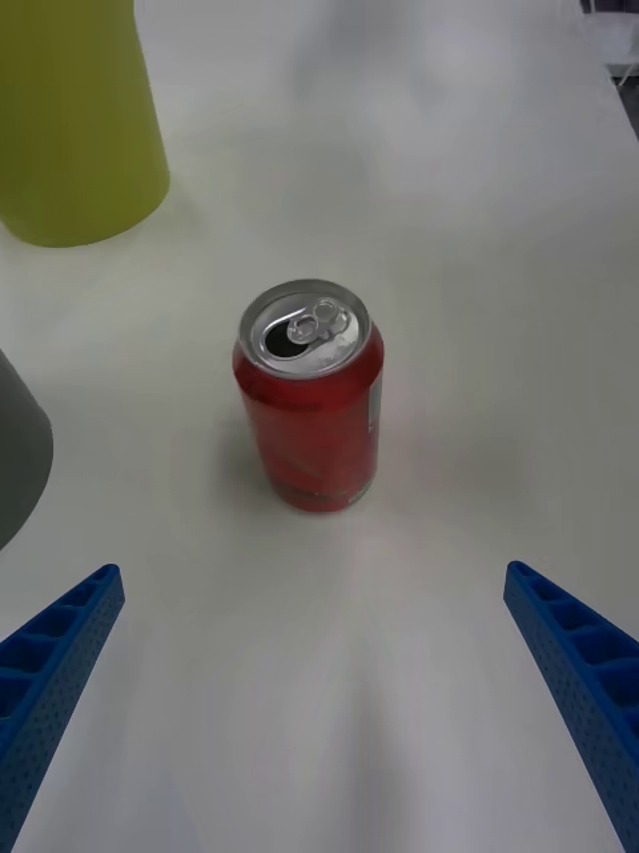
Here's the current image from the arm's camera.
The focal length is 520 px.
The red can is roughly 60 mm across.
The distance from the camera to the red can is 206 mm.
